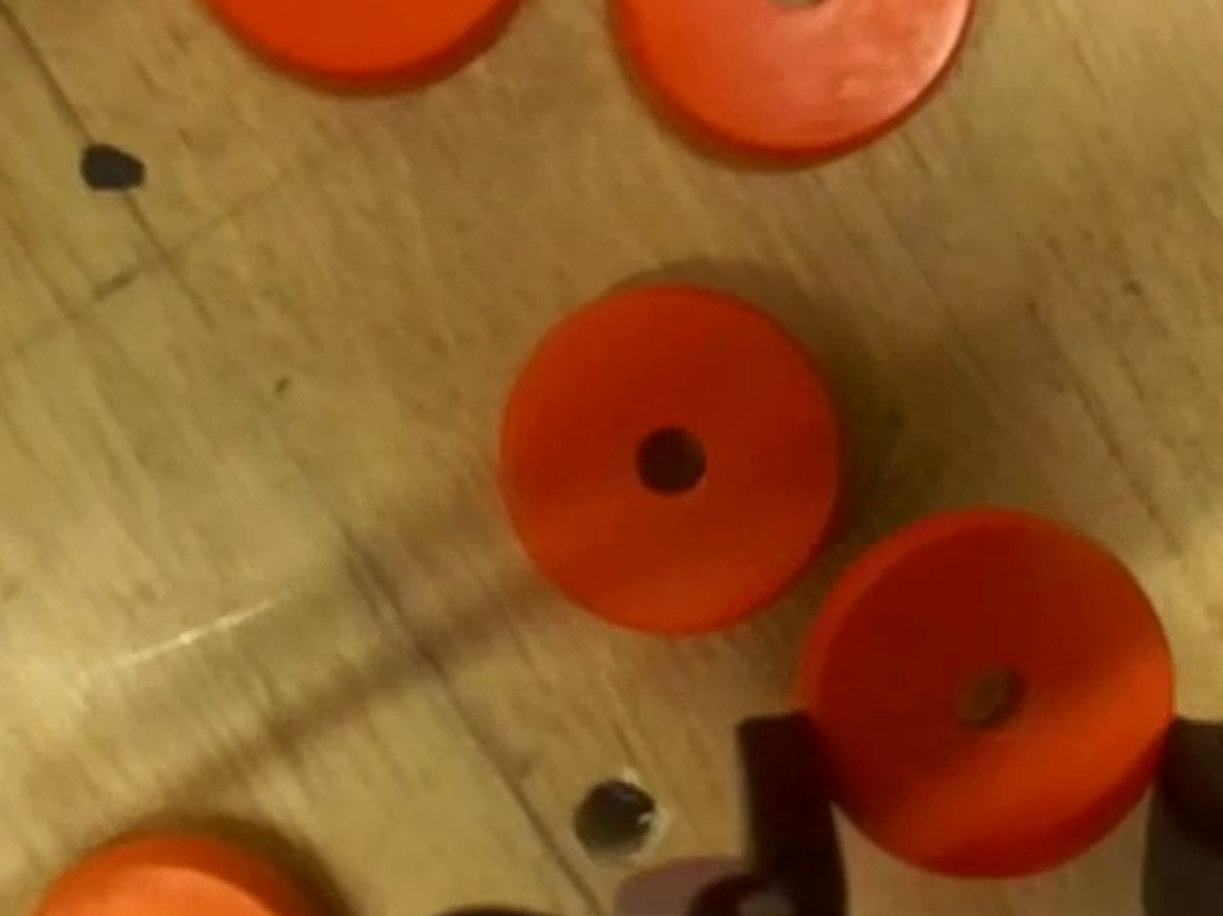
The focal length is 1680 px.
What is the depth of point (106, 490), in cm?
17.9
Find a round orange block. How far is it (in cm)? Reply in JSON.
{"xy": [987, 676], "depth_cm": 16.7}
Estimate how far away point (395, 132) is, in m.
0.172
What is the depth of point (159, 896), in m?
0.178
